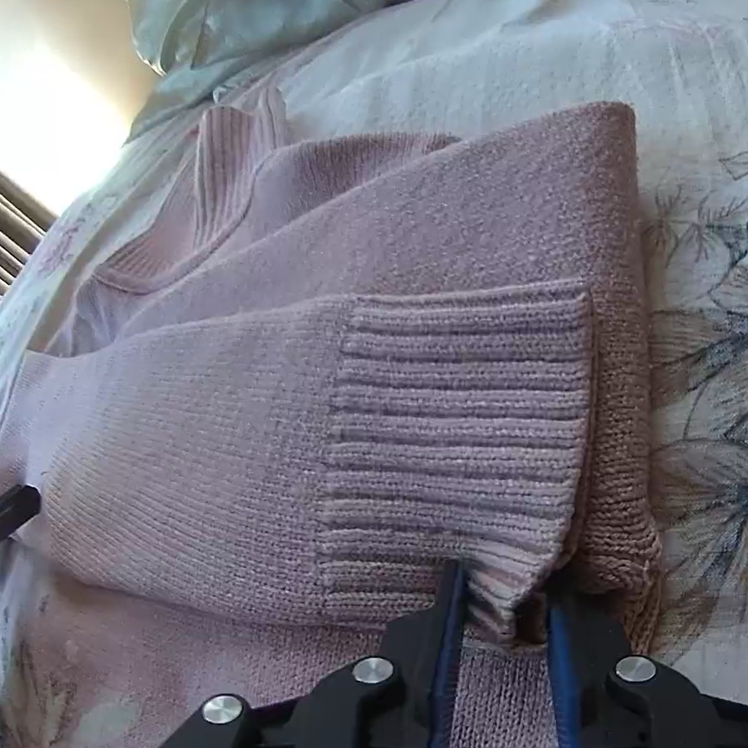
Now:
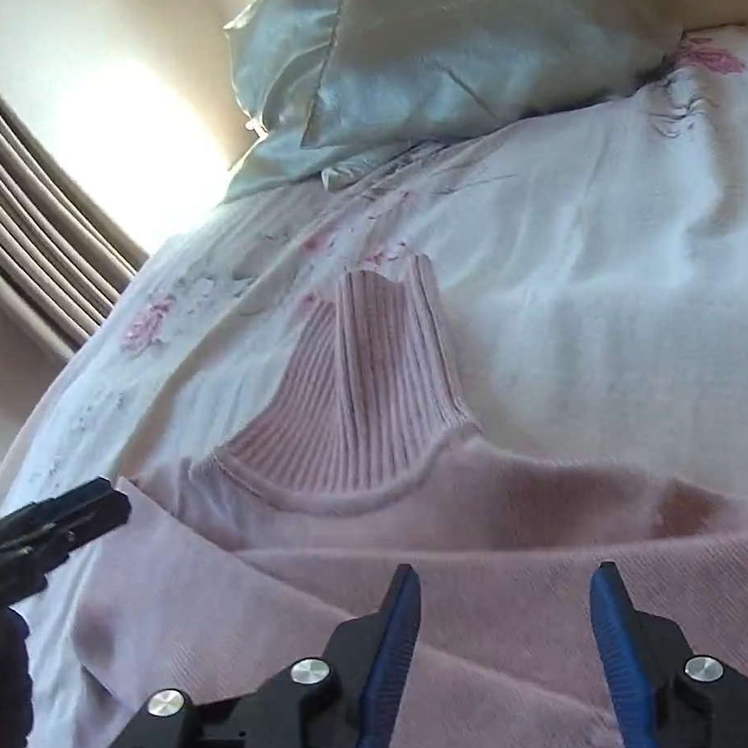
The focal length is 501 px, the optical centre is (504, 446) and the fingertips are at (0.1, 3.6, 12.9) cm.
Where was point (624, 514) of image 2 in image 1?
[397, 158]
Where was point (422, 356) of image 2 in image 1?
[260, 143]
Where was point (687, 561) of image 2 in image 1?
[446, 157]
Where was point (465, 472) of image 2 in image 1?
[271, 175]
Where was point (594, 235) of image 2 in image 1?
[420, 47]
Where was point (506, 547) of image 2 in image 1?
[298, 215]
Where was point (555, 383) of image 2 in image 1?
[364, 123]
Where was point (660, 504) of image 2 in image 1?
[427, 145]
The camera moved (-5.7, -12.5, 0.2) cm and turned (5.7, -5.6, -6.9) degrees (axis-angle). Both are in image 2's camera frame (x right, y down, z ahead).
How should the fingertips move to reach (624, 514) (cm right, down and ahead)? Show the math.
Same point in image 1: (397, 158)
Lens distortion: too large to triangulate
Depth by eye: about 18.3 cm
Right of the camera: about 4.5 cm
Down from the camera: about 2.6 cm
From the fingertips = (right, down, depth) - fingertips = (4.5, 2.6, 18.3) - (0.1, 3.6, 12.9) = (4.4, -1.0, 5.4) cm
Would the fingertips close on that exact spot? no
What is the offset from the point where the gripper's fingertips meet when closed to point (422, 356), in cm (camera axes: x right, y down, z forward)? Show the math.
Same point in image 1: (260, 143)
Lens distortion: too large to triangulate
Depth by eye: about 25.8 cm
Right of the camera = (x - centre x) * depth / focal length = (422 - 504) * 25.8 / 501 = -4.2 cm
Down from the camera = (y - centre y) * depth / focal length = (356 - 446) * 25.8 / 501 = -4.6 cm
From the fingertips = (right, down, depth) - fingertips = (-4.2, -4.6, 25.8) - (0.1, 3.6, 12.9) = (-4.3, -8.2, 12.9) cm
Would the fingertips close on that exact spot? no
